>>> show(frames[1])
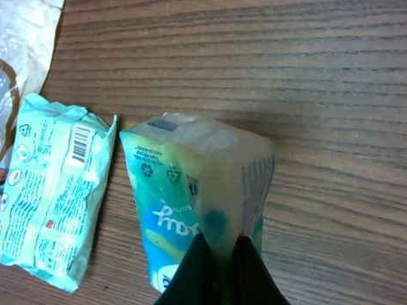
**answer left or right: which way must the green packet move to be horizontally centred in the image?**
right

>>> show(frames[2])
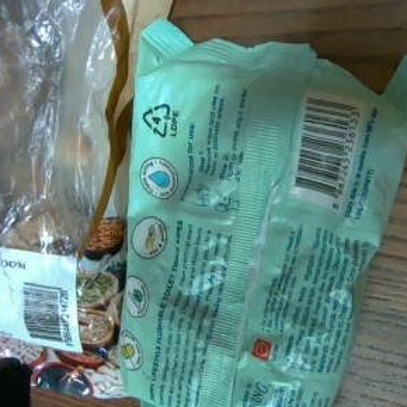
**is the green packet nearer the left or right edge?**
right

